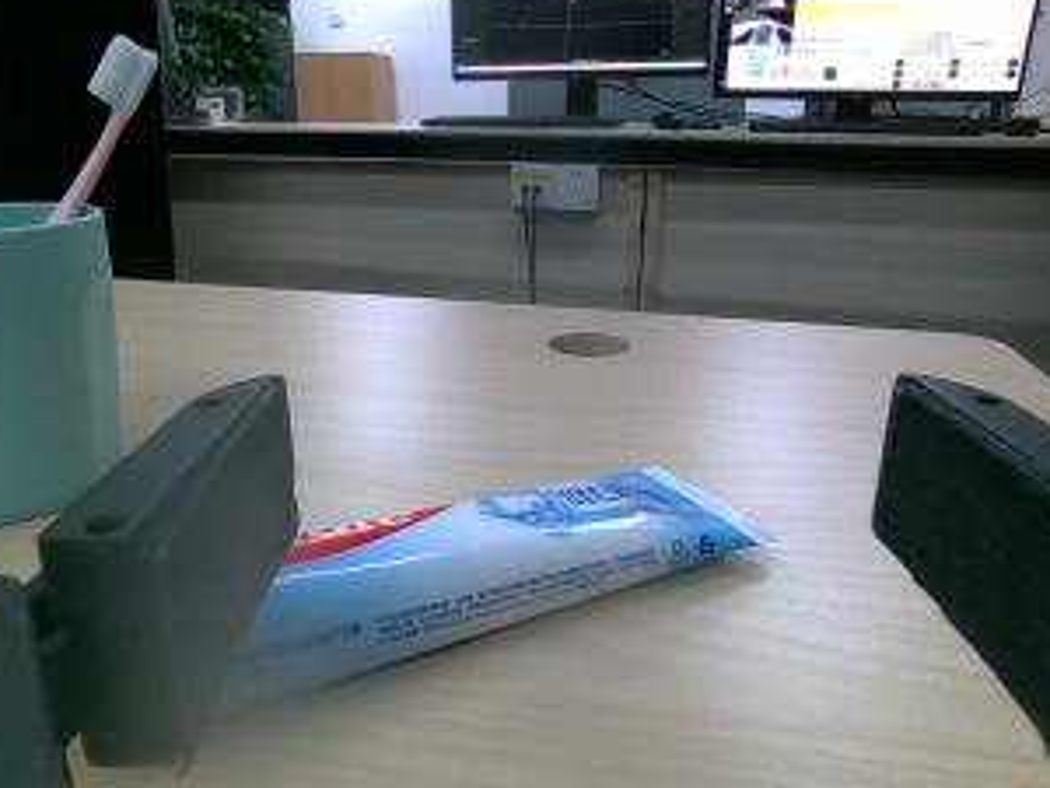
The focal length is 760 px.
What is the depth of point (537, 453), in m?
0.32
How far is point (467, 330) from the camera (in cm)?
48.9
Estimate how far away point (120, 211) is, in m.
1.35
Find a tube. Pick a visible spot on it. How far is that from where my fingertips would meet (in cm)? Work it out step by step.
Where the fingertips would meet: pixel (580, 411), depth ~ 11.2 cm
Tube: pixel (516, 555), depth ~ 20.5 cm
Ahead = object depth - fingertip depth = 20.5 - 11.2 = 9.3 cm
Right of the fingertips ~ -1.0 cm
Down from the fingertips ~ 4.4 cm
Total distance = sqrt(ahead**2 + right**2 + down**2) = sqrt(9.3**2 + (-1.0)**2 + 4.4**2) = 10.3 cm
